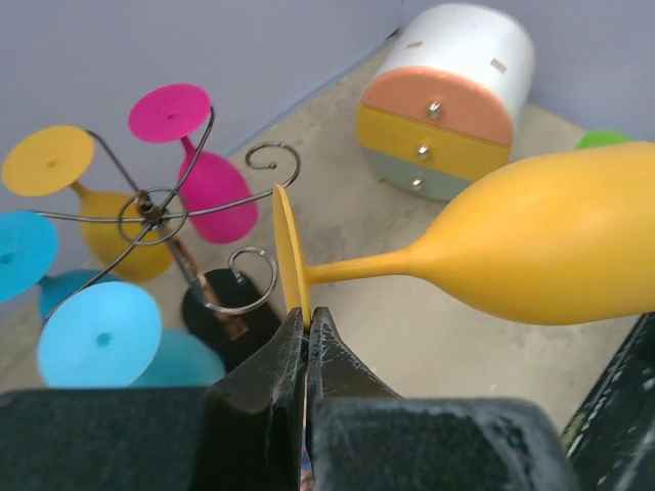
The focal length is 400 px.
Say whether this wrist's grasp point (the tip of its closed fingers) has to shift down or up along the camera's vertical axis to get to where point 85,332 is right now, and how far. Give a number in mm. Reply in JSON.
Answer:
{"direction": "down", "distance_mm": 29}

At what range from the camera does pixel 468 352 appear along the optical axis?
57.3 centimetres

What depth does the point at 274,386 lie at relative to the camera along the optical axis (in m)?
0.078

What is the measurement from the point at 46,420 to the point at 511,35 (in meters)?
0.657

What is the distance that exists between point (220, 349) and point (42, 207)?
0.342 m

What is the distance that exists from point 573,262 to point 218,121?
0.703m

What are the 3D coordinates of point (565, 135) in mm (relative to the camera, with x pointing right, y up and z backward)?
(453, 221, -767)

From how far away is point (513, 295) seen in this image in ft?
0.511

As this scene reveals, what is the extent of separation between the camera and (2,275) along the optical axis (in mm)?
277

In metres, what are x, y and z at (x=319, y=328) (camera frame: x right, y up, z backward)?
(-0.004, -0.023, -0.117)

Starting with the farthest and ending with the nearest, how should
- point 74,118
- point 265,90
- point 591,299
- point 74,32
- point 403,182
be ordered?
1. point 265,90
2. point 403,182
3. point 74,118
4. point 74,32
5. point 591,299

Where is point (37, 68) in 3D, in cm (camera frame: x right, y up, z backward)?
(-36.4, 22.3, -48.6)

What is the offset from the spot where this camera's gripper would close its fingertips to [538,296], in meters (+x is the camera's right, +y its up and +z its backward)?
(0.089, 0.006, -0.007)

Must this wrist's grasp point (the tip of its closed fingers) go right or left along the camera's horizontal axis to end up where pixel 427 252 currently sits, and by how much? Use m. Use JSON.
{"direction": "right", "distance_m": 0.047}

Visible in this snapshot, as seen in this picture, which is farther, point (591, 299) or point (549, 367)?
point (549, 367)

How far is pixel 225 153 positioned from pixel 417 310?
47.7 cm

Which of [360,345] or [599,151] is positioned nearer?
[599,151]

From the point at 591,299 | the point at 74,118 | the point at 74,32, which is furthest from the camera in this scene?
the point at 74,118

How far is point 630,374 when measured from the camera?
54.4 cm

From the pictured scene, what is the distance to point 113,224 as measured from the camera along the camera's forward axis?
0.387 m

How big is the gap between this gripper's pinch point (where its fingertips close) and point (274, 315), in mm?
463

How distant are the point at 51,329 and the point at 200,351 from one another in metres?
0.133

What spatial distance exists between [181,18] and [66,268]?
0.449 metres

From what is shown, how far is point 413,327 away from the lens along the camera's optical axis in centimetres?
59.5

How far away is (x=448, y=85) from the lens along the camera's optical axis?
494 mm

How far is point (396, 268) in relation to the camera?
6.51 inches

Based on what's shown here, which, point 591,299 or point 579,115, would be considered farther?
point 579,115
